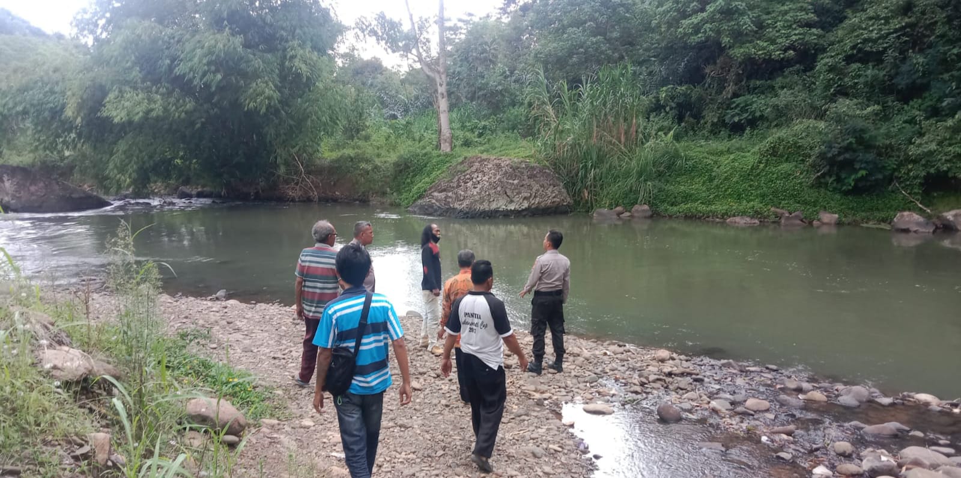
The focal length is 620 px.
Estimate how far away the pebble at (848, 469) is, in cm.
449.2
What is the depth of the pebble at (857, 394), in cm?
598.8
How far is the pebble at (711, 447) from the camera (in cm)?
489.1
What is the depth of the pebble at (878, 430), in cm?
516.8
